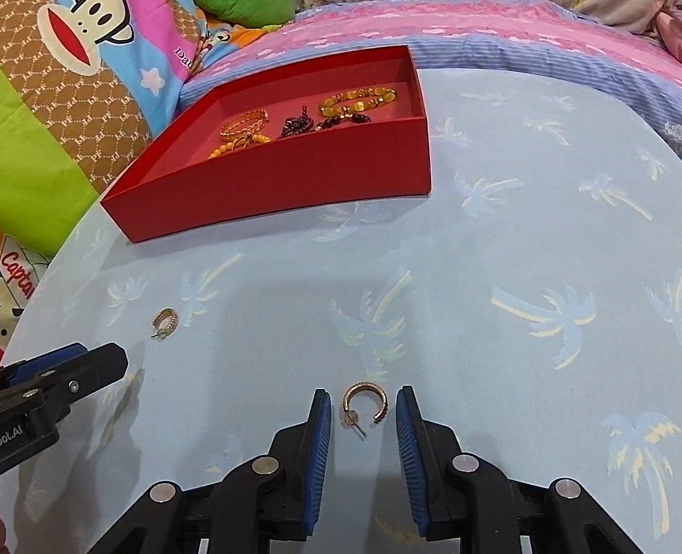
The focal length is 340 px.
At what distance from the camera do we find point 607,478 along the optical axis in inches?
3.10

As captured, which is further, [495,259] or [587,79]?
[587,79]

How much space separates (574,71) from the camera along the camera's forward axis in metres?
0.326

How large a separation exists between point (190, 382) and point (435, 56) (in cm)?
47.9

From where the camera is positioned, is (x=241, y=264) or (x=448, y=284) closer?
(x=448, y=284)

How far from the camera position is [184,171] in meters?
0.192

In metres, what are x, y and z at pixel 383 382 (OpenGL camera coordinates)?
(0.017, -0.042, -0.130)

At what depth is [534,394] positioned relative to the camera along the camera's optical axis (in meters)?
0.110

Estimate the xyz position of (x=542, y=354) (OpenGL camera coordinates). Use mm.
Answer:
(82, -30, -119)

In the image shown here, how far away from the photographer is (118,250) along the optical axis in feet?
0.839

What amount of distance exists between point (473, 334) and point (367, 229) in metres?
0.085

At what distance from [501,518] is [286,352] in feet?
0.381

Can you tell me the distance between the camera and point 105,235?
0.285m

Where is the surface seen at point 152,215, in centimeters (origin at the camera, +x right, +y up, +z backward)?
(-13.9, 4.9, -22.4)

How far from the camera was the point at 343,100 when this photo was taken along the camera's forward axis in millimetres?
334

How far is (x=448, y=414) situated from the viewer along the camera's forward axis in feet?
0.376

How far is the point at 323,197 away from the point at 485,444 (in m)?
0.161

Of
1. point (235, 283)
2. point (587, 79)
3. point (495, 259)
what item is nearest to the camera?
point (495, 259)

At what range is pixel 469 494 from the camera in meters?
0.057

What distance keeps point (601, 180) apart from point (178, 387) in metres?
0.288

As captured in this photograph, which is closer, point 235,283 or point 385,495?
point 385,495

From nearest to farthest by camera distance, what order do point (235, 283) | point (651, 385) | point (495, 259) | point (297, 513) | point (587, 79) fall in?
point (297, 513), point (651, 385), point (495, 259), point (235, 283), point (587, 79)

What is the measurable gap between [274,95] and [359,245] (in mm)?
298
